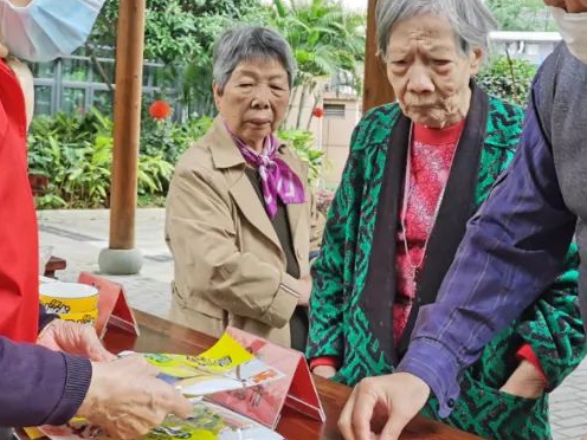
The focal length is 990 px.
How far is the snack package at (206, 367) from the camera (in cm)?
148.5
